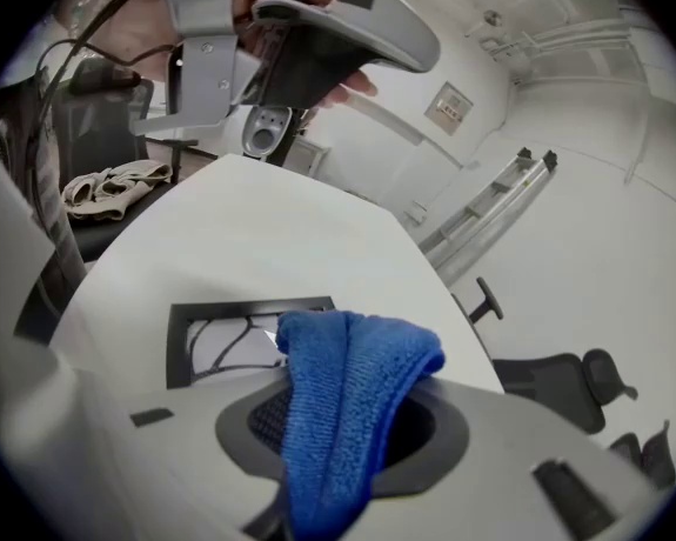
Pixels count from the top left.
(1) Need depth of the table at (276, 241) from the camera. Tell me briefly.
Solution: The range from the camera to the table at (276, 241) is 253 mm.
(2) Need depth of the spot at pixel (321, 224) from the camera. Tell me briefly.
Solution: The range from the camera to the spot at pixel (321, 224) is 351 mm.
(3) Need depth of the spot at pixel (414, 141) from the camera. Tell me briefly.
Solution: The range from the camera to the spot at pixel (414, 141) is 1920 mm.
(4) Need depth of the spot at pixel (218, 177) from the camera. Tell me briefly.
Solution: The range from the camera to the spot at pixel (218, 177) is 314 mm.
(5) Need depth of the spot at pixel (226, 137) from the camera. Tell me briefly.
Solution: The range from the camera to the spot at pixel (226, 137) is 1772 mm.
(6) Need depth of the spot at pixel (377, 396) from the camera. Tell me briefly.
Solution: The range from the camera to the spot at pixel (377, 396) is 60 mm.
